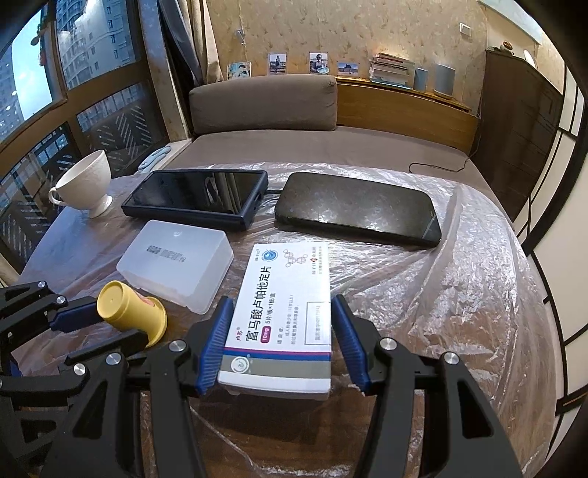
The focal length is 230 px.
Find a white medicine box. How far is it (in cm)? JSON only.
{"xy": [283, 317], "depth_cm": 10.4}
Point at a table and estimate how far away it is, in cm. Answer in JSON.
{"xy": [458, 294], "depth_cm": 12.4}
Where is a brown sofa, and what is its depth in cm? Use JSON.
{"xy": [265, 106], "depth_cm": 108.8}
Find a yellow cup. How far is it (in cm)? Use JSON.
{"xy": [125, 311], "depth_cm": 9.5}
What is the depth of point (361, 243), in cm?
15.9
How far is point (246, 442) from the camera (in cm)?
8.3
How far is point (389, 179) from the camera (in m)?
0.211
